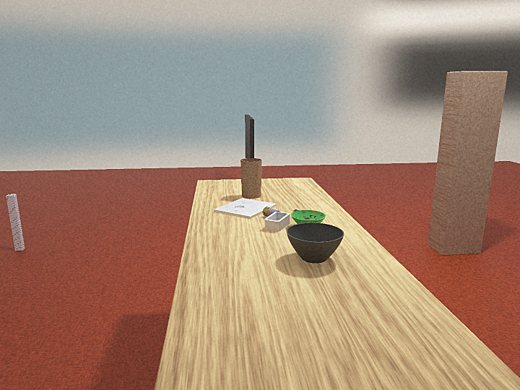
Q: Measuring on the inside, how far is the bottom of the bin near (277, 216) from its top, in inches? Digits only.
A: 1
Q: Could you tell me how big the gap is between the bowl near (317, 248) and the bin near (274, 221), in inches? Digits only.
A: 6
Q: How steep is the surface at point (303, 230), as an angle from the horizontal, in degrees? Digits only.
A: 68
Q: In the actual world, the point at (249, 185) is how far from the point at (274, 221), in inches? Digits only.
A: 16
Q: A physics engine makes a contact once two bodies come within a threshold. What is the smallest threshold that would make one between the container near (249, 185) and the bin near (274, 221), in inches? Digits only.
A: 12
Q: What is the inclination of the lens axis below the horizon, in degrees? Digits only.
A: 15
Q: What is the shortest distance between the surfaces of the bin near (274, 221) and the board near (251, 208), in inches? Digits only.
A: 3
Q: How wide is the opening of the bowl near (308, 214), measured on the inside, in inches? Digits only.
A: 4
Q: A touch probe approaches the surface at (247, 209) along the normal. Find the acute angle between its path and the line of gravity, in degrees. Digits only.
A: 1
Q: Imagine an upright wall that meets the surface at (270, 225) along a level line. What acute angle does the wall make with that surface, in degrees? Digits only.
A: 0
